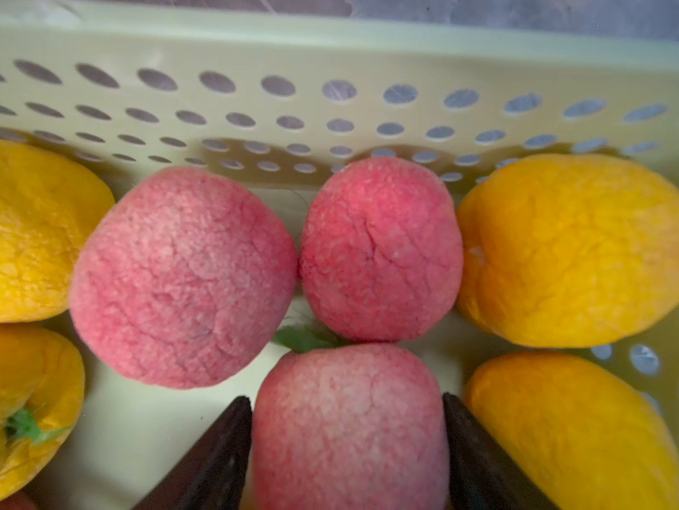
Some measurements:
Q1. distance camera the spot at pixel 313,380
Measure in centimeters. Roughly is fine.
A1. The camera sees the spot at pixel 313,380 at a depth of 8 cm.

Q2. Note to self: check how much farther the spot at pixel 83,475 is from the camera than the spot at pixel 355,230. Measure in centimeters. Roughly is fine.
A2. The front-to-back separation from the spot at pixel 355,230 back to the spot at pixel 83,475 is 5 cm.

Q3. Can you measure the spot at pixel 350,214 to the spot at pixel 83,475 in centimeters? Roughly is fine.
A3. In the real scene, the spot at pixel 350,214 and the spot at pixel 83,475 are separated by 16 cm, point to point.

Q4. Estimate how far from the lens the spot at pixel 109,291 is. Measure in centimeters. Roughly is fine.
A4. The spot at pixel 109,291 lies at roughly 7 cm from the camera.

